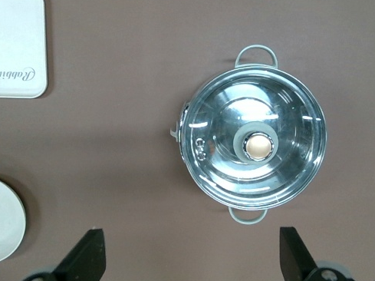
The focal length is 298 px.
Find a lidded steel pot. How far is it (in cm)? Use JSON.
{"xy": [254, 144], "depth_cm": 44.1}
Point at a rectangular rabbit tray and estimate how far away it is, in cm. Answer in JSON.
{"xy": [0, 39], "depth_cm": 59.3}
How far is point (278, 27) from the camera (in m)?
0.598
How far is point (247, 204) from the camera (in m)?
0.505
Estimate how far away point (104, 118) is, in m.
0.617
